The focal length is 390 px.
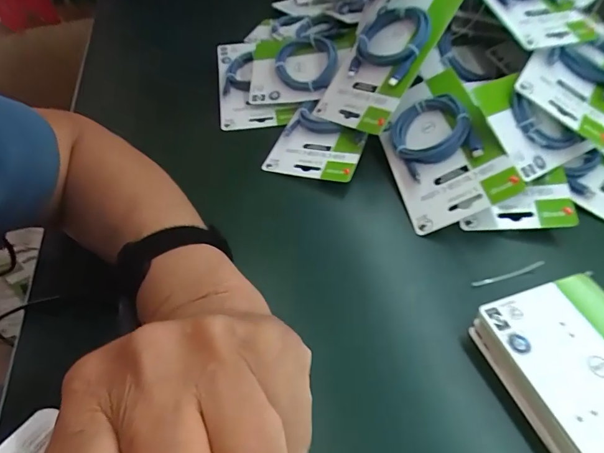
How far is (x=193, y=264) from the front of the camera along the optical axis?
0.241 meters

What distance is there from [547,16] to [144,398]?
48.8cm

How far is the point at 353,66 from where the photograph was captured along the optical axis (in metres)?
0.441

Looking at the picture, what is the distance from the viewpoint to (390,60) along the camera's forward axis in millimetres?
420

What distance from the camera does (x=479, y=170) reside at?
1.196ft

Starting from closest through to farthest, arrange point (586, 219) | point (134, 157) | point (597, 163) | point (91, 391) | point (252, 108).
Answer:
1. point (91, 391)
2. point (134, 157)
3. point (586, 219)
4. point (597, 163)
5. point (252, 108)

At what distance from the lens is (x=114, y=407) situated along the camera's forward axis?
0.117 m

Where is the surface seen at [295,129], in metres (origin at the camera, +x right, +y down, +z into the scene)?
(-0.007, -0.115, 0.465)

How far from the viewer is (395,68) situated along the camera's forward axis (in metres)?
0.405

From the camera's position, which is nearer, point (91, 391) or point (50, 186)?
point (91, 391)

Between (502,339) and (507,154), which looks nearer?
(502,339)

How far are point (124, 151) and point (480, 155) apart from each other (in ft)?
1.035

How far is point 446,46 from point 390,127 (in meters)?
0.130

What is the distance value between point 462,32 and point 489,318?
1.109 ft

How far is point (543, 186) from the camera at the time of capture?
0.371 m

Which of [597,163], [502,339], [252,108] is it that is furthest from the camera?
[252,108]

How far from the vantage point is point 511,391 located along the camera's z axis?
27.1 cm

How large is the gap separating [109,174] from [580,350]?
364mm

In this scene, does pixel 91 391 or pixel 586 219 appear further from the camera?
pixel 586 219

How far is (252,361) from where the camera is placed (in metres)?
0.133

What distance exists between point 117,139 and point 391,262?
0.264 meters

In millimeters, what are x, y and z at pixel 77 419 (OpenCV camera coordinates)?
(-66, 57, 116)

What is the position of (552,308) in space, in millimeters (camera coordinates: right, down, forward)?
(182, 60, 283)
